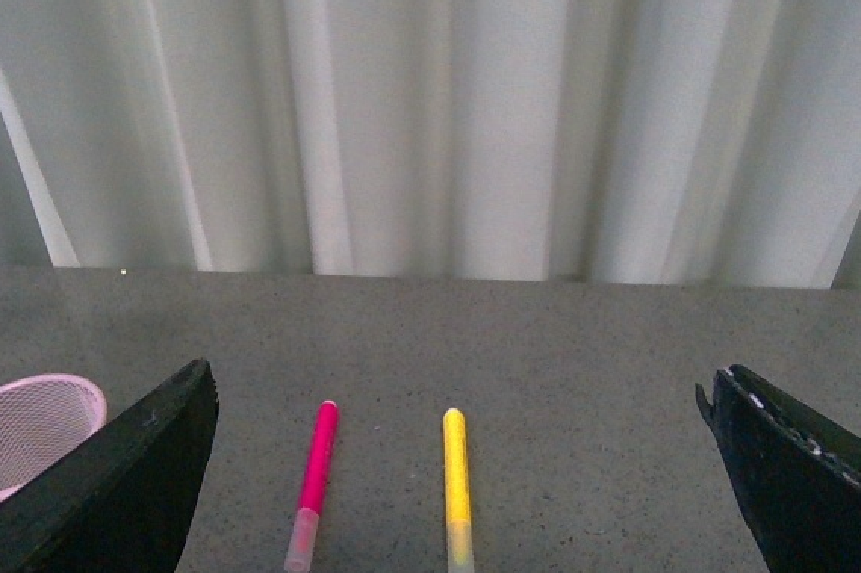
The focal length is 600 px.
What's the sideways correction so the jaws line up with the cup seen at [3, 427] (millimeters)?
left 247mm
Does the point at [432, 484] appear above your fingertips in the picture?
no
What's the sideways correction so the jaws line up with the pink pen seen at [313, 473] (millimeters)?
left 71mm
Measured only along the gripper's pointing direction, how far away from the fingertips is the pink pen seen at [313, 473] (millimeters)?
~203mm
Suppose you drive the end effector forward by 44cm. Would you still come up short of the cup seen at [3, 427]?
no
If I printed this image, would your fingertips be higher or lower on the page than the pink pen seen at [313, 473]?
higher
